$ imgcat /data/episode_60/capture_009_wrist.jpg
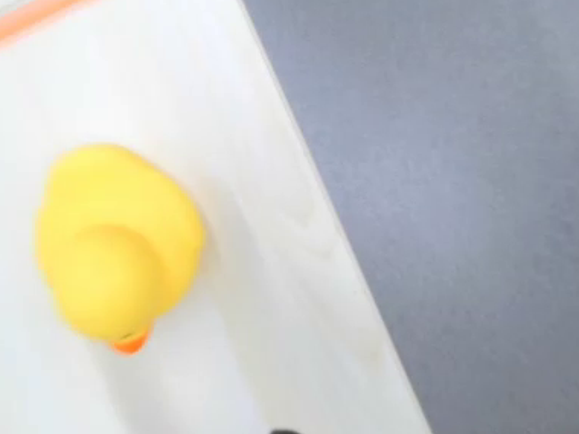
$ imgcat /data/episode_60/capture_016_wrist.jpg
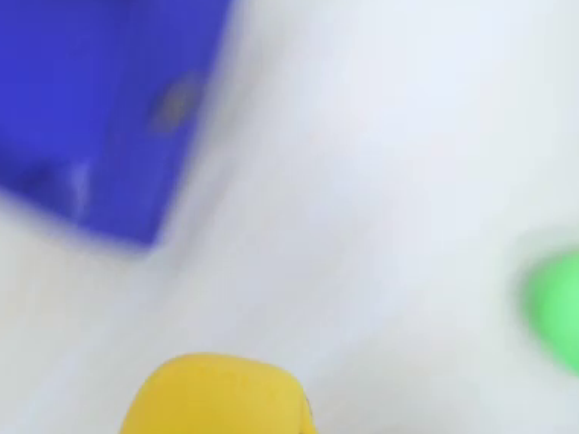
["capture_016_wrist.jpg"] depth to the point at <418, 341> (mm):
239
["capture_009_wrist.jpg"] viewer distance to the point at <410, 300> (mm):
762
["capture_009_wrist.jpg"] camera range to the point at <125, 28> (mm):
217
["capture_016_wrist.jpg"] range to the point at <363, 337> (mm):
239
